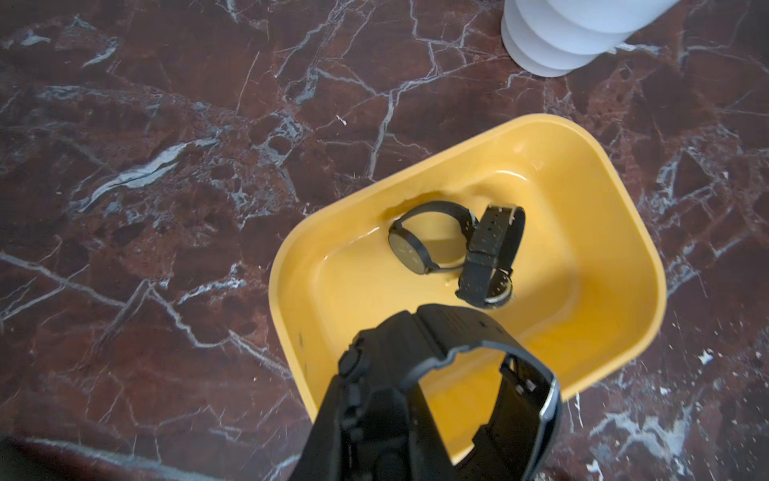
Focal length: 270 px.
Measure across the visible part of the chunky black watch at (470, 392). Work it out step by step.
True size: about 7.3 cm
Edge pixels: (326, 392), (560, 392)
Size in pixels = 560 - 326 = 234 px
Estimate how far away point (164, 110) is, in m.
0.239
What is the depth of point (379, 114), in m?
0.250
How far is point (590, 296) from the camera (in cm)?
22.4
